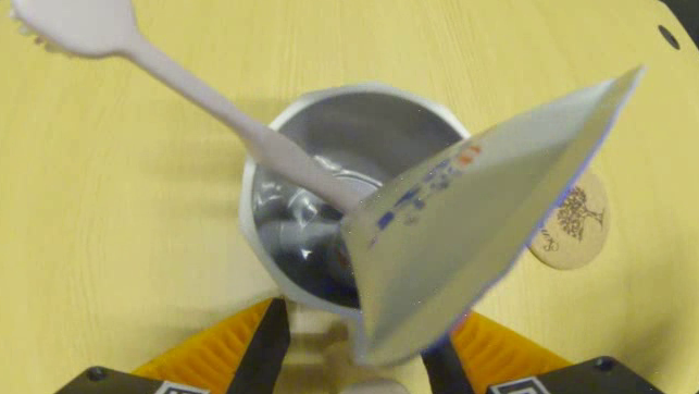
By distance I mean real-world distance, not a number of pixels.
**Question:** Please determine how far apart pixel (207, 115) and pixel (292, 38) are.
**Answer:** I'd say 0.092 metres.

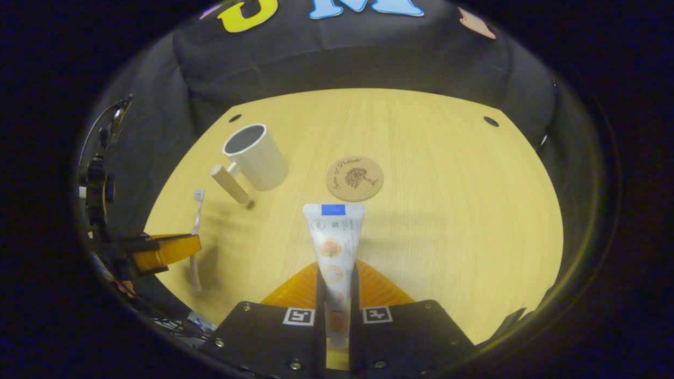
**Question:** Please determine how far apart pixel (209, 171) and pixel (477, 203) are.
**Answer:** I'd say 0.579 metres.

